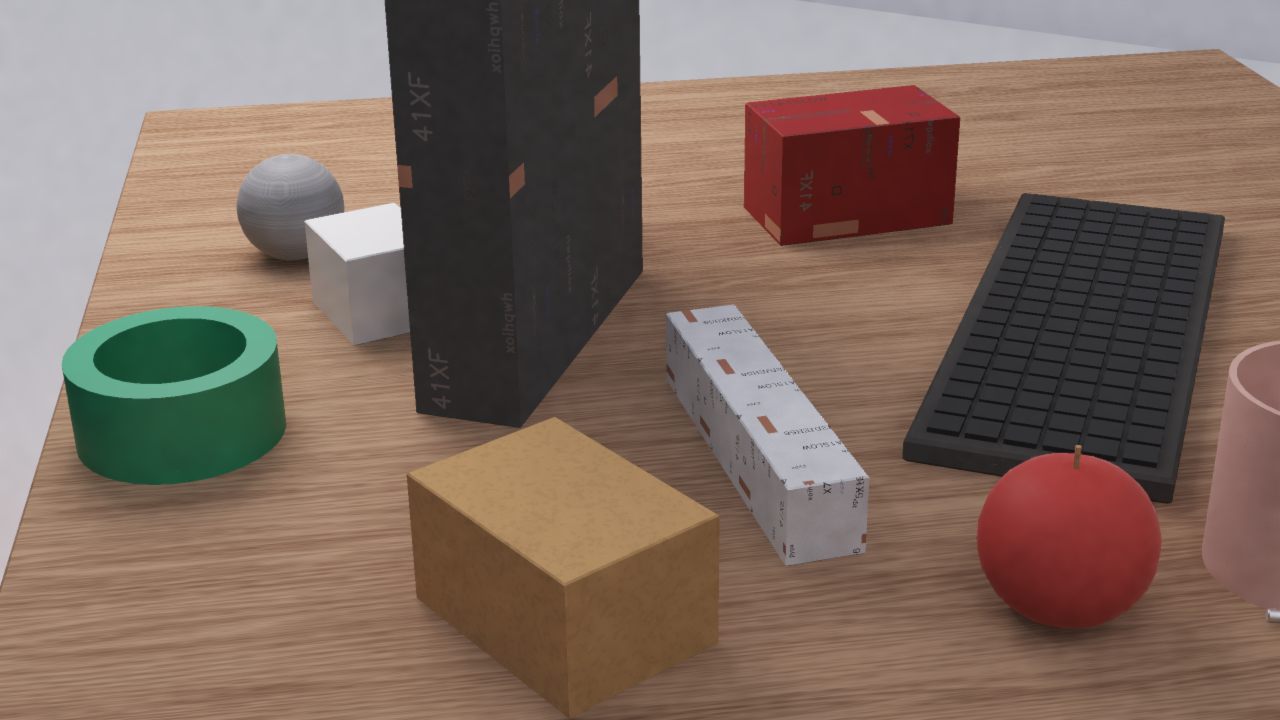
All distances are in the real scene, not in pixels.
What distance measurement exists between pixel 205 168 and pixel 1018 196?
0.577m

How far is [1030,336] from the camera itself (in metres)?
0.967

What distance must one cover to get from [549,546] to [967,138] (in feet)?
2.356

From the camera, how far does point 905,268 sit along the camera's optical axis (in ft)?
3.592

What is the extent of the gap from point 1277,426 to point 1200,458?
153mm

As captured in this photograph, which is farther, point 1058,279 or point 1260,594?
point 1058,279

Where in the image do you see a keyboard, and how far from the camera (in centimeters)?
[1077, 343], 95.8 centimeters

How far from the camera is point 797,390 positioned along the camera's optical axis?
2.822ft

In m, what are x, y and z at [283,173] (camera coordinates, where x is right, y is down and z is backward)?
(-0.219, -0.114, -1.081)

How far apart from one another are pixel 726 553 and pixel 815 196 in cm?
37.6

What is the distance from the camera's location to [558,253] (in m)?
0.936

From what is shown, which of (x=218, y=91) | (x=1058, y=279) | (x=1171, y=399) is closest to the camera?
(x=1171, y=399)

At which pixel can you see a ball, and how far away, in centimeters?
[286,203], 107.6 centimeters

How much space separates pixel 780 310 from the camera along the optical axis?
104.1cm

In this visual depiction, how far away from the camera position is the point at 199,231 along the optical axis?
116.4 cm

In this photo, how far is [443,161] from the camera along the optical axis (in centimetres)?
86.0

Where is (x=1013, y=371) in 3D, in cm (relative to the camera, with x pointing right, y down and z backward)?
(19.7, 0.6, -93.0)

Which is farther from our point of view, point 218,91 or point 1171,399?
point 218,91

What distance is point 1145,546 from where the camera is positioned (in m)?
0.718
